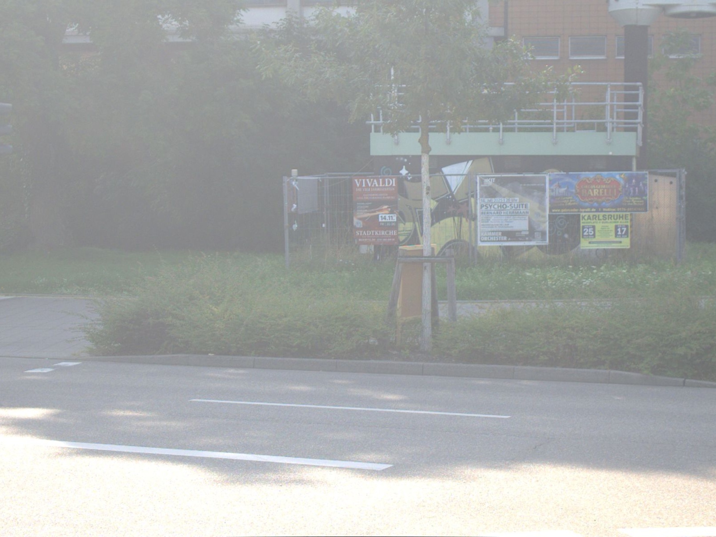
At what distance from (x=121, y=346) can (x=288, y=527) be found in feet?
35.3

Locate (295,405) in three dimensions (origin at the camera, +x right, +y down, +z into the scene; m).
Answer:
(-0.55, 1.21, 13.66)

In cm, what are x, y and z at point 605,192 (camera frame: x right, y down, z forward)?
(421, -128, 2611)

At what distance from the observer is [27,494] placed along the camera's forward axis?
8886 mm

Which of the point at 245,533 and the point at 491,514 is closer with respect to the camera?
the point at 245,533

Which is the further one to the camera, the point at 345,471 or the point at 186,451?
the point at 186,451

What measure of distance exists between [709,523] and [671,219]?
1948cm

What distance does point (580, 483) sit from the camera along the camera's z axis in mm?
9520

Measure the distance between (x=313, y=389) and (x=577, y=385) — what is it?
8.85 ft

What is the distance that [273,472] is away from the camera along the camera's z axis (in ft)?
31.9

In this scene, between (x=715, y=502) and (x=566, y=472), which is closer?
(x=715, y=502)

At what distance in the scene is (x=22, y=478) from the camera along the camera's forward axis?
9.49 meters

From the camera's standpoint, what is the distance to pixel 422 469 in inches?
389

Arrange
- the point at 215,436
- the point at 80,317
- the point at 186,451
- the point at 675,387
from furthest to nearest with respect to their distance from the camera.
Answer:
the point at 80,317 → the point at 675,387 → the point at 215,436 → the point at 186,451

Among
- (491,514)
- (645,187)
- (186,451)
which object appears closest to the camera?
(491,514)

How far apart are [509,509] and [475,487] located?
2.58ft

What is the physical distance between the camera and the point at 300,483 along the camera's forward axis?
9.33 metres

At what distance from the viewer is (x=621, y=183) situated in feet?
85.5

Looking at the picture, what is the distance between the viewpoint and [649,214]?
89.6 ft

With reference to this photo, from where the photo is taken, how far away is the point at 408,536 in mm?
7756

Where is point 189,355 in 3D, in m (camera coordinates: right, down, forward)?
(-1.94, 1.00, 17.63)

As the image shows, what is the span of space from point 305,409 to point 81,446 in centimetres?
284

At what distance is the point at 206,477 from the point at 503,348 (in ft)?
23.9
